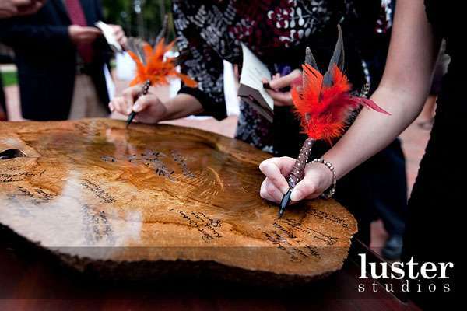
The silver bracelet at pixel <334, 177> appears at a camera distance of 872mm.
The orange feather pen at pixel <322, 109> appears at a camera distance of 863mm.
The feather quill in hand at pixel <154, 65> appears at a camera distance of 1219mm.
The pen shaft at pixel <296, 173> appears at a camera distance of 842mm.
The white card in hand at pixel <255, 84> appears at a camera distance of 958mm.
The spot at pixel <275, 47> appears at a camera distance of 1075mm.
